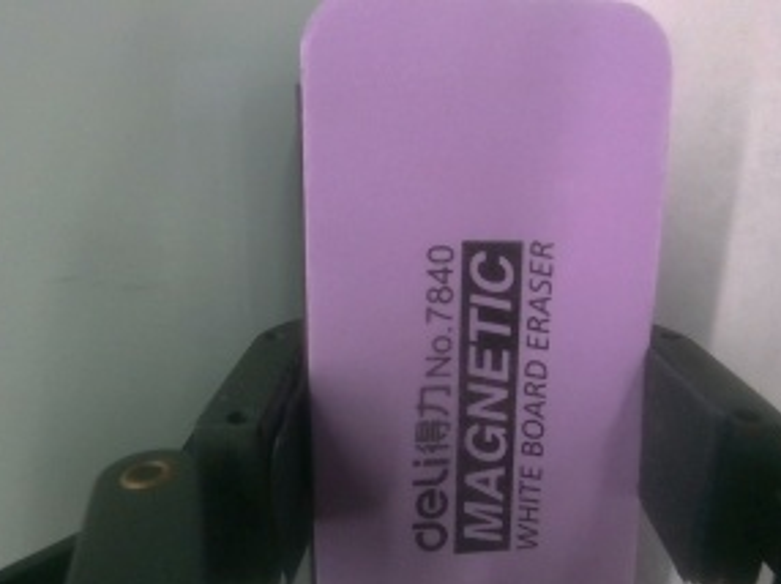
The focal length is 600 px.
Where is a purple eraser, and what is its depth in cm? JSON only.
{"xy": [484, 102], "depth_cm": 7.5}
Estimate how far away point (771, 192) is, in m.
0.124
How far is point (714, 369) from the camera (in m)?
0.080
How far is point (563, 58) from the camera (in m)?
0.075
